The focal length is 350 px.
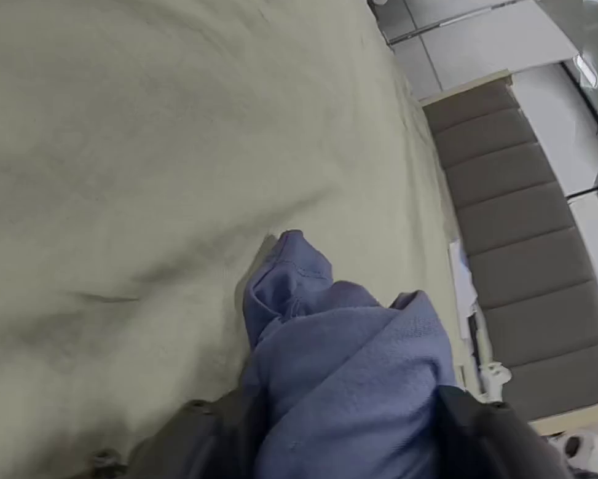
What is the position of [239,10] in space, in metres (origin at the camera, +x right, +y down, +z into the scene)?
(-0.041, -0.138, 0.182)

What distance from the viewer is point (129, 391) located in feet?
0.256

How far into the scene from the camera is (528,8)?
2313mm

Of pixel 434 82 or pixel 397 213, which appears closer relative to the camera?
pixel 397 213

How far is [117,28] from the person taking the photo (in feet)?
0.331

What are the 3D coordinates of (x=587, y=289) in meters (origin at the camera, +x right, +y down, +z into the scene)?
(0.719, 0.130, 0.668)

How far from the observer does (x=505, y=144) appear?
945mm

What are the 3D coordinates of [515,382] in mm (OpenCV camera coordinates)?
(525, 359, 700)

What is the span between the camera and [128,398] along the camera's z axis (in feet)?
0.252

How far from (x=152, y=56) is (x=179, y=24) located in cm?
3.1

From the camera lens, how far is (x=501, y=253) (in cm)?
84.0

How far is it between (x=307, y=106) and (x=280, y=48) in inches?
1.84

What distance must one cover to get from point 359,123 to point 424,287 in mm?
202

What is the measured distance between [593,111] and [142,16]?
893.0cm

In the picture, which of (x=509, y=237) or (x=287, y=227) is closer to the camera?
(x=287, y=227)

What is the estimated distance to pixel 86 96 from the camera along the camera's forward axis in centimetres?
8.8

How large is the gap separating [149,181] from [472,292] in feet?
2.648

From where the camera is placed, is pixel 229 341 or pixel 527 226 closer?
pixel 229 341

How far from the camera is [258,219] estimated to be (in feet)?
0.489

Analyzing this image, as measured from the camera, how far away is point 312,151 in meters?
0.219

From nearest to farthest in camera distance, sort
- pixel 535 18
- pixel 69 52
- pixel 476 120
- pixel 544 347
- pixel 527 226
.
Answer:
pixel 69 52 → pixel 544 347 → pixel 527 226 → pixel 476 120 → pixel 535 18

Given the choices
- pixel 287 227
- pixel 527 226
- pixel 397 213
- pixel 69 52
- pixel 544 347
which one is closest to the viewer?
pixel 69 52

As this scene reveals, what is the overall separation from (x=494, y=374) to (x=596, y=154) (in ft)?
25.108
